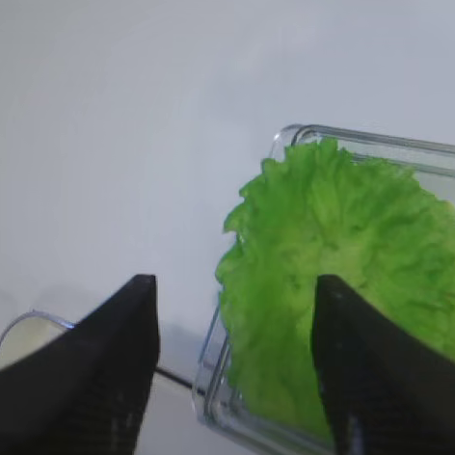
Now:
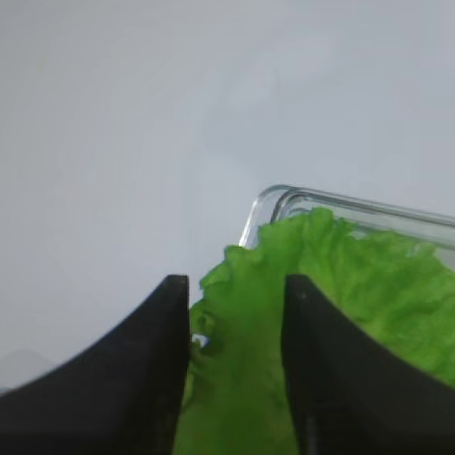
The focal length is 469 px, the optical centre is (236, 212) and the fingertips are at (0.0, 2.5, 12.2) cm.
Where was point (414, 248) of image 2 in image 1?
[399, 171]
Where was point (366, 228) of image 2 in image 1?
[362, 156]
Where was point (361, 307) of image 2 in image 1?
[357, 218]
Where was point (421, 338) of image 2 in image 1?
[403, 242]
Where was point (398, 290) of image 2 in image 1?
[385, 205]
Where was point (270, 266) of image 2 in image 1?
[292, 178]
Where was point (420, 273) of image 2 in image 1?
[403, 191]
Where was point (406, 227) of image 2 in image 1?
[393, 154]
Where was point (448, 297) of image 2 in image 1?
[424, 210]
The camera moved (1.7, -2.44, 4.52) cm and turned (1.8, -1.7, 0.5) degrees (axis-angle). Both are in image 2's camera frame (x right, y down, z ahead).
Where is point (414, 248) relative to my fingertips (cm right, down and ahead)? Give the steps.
Same point in image 1: (399, 171)
Lens distortion: small
Corrected for the turn = (399, 171) rotated by (-1.8, 1.7, -0.5) degrees = (414, 184)
Parallax in y = 184 - 248 = -64 px
Pixels from centre = 184 - 212 = -28 px
Depth = (focal length · move down - pixels from centre · move ahead) / parallax = (469 · (-2.44) - (-28) · 4.52) / (-64) = (-1144.36 - (-126.56)) / (-64) = -1017.8 / (-64) = 15.9 cm
Right of the camera = (x - centre x) · depth / focal length = (414 - 236) · 15.9 / 469 = 6.0 cm
Down from the camera = (y - centre y) · depth / focal length = (248 - 212) · 15.9 / 469 = 1.2 cm
Offset = (right, down, depth) - fingertips = (6.0, 1.2, 15.9) - (0.0, 2.5, 12.2) = (6.0, -1.3, 3.7) cm
Between the fingers? no
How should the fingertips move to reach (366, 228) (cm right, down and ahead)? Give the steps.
Same point in image 1: (362, 156)
Lens distortion: small
Corrected for the turn = (362, 156) rotated by (-1.8, 1.7, -0.5) degrees = (376, 169)
Parallax in y = 169 - 228 = -59 px
Pixels from centre = 169 - 212 = -43 px
Depth = (focal length · move down - pixels from centre · move ahead) / parallax = (469 · (-2.44) - (-43) · 4.52) / (-59) = (-1144.36 - (-194.36)) / (-59) = -950 / (-59) = 16.1 cm
Right of the camera = (x - centre x) · depth / focal length = (366 - 236) · 16.1 / 469 = 4.5 cm
Down from the camera = (y - centre y) · depth / focal length = (228 - 212) · 16.1 / 469 = 0.5 cm
Offset = (right, down, depth) - fingertips = (4.5, 0.5, 16.1) - (0.0, 2.5, 12.2) = (4.5, -2.0, 3.9) cm
Between the fingers? no
